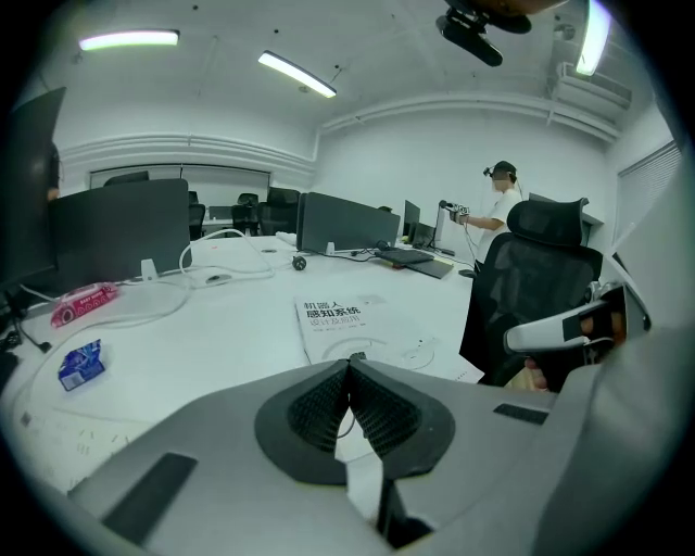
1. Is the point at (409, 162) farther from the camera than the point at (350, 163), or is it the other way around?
The point at (350, 163).
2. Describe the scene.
A gripper with black jaws points over a white desk in a bright office. On the desk are a book with Chinese writing on its cover, a pink pack, a small blue packet, white cables and the backs of dark monitors. Beyond it are black mesh chairs and a person in a white T-shirt and dark cap holding a device.
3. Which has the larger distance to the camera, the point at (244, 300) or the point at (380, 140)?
The point at (380, 140).
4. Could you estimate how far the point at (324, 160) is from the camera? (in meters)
3.20 m.
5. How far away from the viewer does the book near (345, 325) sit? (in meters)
0.26 m.
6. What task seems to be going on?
Handling items on an office desk with a gripper
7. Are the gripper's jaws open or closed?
The jaws are closed, with their tips together.
